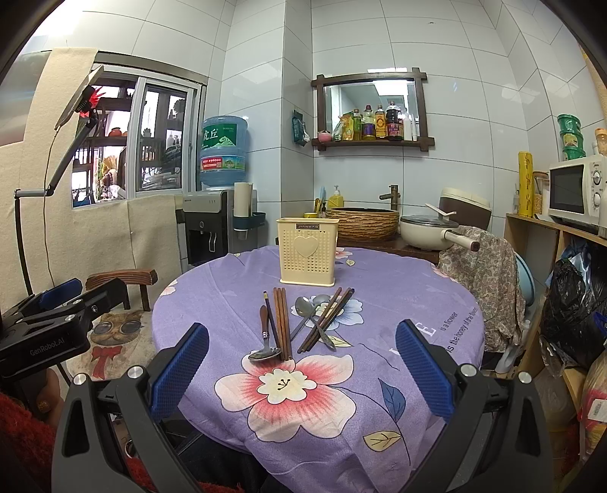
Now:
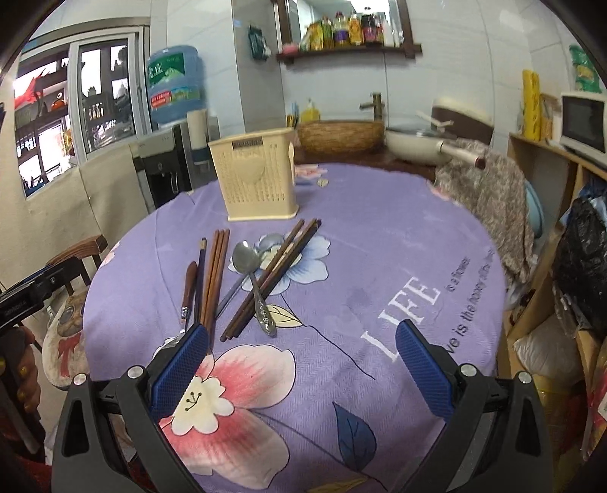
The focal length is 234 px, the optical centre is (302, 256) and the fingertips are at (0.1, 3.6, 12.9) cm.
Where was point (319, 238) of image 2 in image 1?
[354, 300]
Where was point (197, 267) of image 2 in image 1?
[267, 309]
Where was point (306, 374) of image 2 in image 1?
[360, 366]
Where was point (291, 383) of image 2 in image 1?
[352, 371]
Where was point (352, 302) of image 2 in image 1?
[382, 333]
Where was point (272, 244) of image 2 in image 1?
[322, 301]
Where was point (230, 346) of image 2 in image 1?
[305, 355]
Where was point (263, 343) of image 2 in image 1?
[327, 354]
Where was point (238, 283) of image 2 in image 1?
[302, 322]
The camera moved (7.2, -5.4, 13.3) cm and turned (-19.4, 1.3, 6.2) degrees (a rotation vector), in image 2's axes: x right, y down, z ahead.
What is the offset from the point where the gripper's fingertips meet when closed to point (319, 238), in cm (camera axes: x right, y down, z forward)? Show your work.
In image 1: (354, 300)
Lens distortion: too large to triangulate
Depth by eye ~ 33.9 cm
Right of the camera ~ 2.3 cm
Down from the camera ~ -2.6 cm
From the fingertips = (right, down, depth) - fingertips = (2.3, -2.6, 33.9) - (0.1, 3.6, 12.9) = (2.2, -6.2, 21.0) cm
Is that point where the fingertips would close? no
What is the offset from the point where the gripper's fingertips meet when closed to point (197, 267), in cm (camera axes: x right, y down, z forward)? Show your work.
In image 1: (267, 309)
Lens distortion: too large to triangulate
Depth by eye ~ 29.8 cm
Right of the camera ~ -14.5 cm
Down from the camera ~ 1.5 cm
From the fingertips = (right, down, depth) - fingertips = (-14.5, 1.5, 29.8) - (0.1, 3.6, 12.9) = (-14.6, -2.1, 16.9) cm
Is that point where the fingertips would close? no
